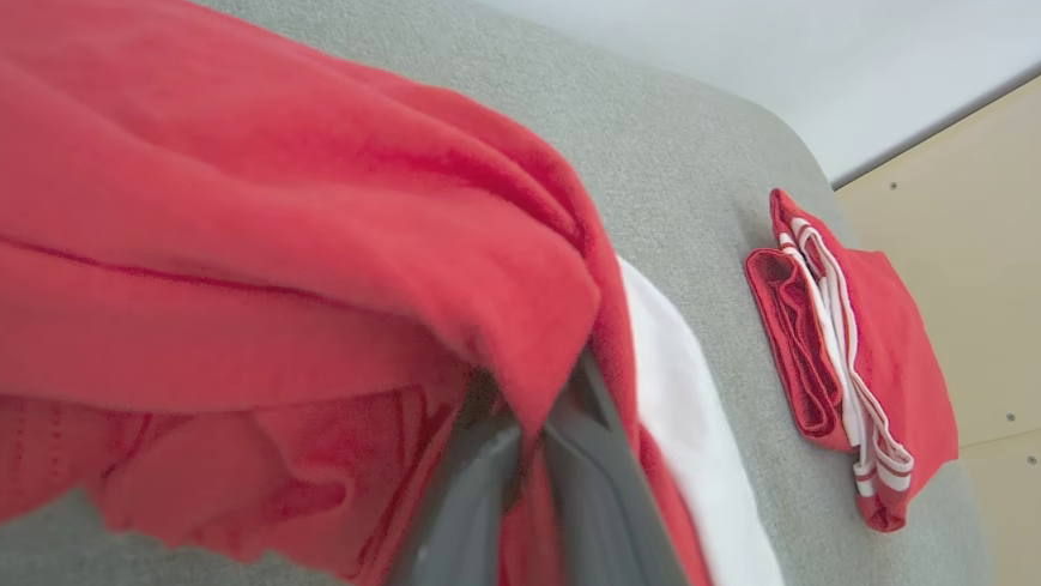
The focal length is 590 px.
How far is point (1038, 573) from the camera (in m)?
1.025
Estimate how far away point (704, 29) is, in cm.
64.4
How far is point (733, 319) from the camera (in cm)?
30.4
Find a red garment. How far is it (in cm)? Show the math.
Location: (859, 369)
Edge pixels: (795, 204), (908, 499)
Apparent span = sqrt((908 - 795)**2 + (499 - 204)**2) = 316 px
Actual span ~ 16.8 cm
Depth = focal length * actual span / apparent span = 590 * 16.8 / 316 = 31.4 cm
